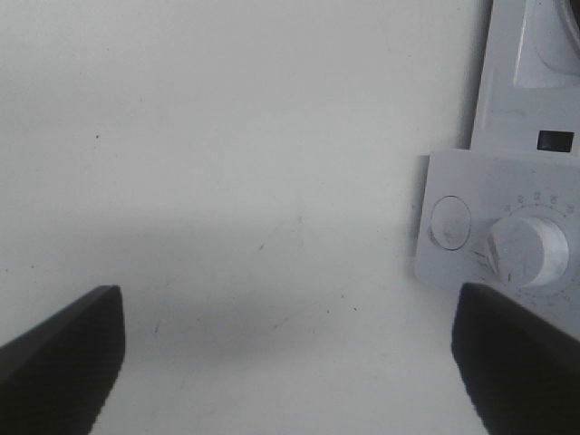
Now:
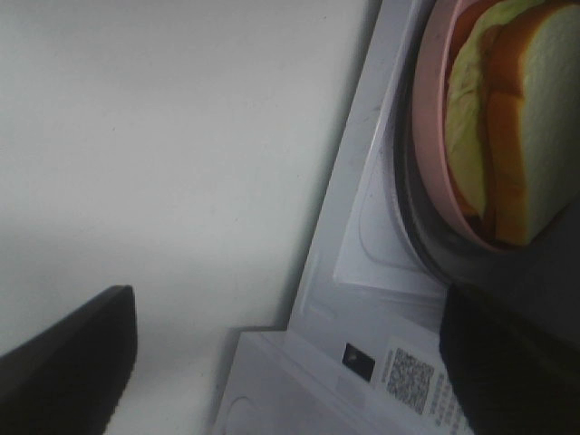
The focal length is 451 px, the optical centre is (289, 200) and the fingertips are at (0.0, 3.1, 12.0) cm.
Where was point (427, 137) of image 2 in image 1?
out of view
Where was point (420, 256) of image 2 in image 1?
out of view
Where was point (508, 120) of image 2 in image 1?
out of view
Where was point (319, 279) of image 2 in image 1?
[497, 92]
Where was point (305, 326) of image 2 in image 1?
[491, 136]
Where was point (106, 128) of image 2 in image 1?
out of view
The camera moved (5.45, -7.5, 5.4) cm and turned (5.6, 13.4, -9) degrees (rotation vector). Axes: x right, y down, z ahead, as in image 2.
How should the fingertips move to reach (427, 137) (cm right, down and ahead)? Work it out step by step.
Same point in image 1: out of view, so can't triangulate
Depth ≈ 25.2 cm
Right of the camera = (x - centre x) * depth / focal length = (427 - 289) * 25.2 / 451 = 7.7 cm
Down from the camera = (y - centre y) * depth / focal length = (137 - 200) * 25.2 / 451 = -3.5 cm
Offset = (right, down, depth) - fingertips = (7.7, -3.5, 25.2) - (0.0, 3.1, 12.0) = (7.7, -6.6, 13.2) cm
Is that point where the fingertips would close? no
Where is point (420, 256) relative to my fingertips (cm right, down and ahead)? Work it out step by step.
Same point in image 1: out of view, so can't triangulate
Depth ≈ 30.7 cm
Right of the camera = (x - centre x) * depth / focal length = (420 - 289) * 30.7 / 451 = 8.9 cm
Down from the camera = (y - centre y) * depth / focal length = (256 - 200) * 30.7 / 451 = 3.8 cm
Offset = (right, down, depth) - fingertips = (8.9, 3.8, 30.7) - (0.0, 3.1, 12.0) = (8.9, 0.7, 18.7) cm
Is that point where the fingertips would close? no
